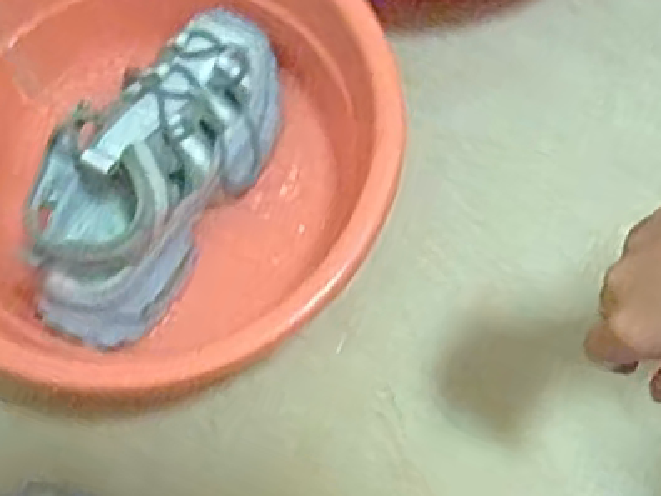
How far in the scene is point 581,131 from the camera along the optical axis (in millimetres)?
728

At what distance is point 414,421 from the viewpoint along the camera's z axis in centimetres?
69.6

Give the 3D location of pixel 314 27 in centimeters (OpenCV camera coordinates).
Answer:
(-1.1, -15.5, 67.4)

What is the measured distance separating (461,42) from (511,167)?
11.0cm

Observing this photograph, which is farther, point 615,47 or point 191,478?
point 615,47

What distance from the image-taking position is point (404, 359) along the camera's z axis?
0.704 meters

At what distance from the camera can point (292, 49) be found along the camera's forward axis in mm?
707

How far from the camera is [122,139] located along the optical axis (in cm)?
63.4

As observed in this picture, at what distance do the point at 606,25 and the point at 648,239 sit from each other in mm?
372

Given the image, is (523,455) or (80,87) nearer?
(523,455)

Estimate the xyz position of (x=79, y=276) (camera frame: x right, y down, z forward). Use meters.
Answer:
(-0.164, 0.018, 0.637)

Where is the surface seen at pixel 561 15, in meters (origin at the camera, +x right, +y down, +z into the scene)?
(0.183, -0.183, 0.757)

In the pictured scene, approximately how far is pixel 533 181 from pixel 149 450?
0.338m

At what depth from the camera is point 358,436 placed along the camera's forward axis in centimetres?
69.3

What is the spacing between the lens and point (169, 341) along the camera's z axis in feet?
2.260

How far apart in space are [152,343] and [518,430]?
264 millimetres

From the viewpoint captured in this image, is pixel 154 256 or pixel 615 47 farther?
pixel 615 47

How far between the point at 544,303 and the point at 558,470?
116mm

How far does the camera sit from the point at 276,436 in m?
0.690

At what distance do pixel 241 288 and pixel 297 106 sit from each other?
0.139 metres

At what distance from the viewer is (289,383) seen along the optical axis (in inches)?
27.50
